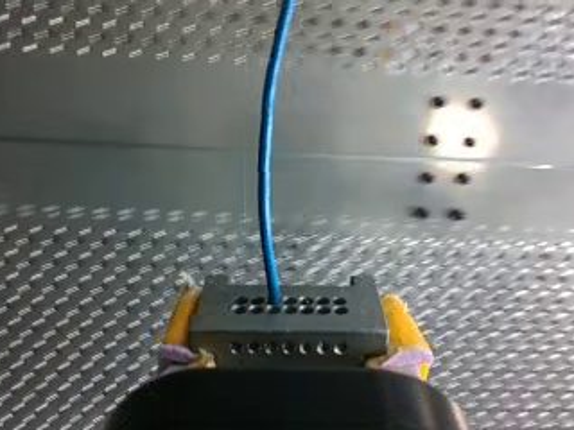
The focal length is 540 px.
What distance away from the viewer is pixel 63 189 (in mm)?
437

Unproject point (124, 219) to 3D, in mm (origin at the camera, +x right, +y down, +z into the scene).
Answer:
(-134, 4, 445)

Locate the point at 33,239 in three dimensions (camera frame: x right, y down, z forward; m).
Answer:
(-0.210, 0.020, 0.447)

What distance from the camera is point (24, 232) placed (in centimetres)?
44.3

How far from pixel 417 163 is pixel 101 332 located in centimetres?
30.5

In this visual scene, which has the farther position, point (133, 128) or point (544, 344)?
point (544, 344)

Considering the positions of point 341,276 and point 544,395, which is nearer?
point 341,276

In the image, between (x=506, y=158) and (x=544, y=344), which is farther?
(x=544, y=344)

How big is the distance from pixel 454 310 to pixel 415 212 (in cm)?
9.9

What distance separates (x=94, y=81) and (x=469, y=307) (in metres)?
0.366

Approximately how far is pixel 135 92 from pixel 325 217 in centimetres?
18.2

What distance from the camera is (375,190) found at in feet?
1.478

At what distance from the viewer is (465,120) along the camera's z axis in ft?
1.449

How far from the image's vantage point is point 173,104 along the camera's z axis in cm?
42.7

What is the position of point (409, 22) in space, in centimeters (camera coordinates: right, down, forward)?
(9.5, -14.8, 42.3)

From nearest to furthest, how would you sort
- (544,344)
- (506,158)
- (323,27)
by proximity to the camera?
(323,27), (506,158), (544,344)

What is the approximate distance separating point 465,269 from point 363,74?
0.621 feet

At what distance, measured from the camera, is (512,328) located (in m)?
0.485

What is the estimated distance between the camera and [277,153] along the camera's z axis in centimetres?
43.9

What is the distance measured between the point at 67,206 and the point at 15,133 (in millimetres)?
68

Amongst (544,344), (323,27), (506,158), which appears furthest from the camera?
(544,344)

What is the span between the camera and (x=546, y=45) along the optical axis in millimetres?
431

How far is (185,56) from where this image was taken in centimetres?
42.0
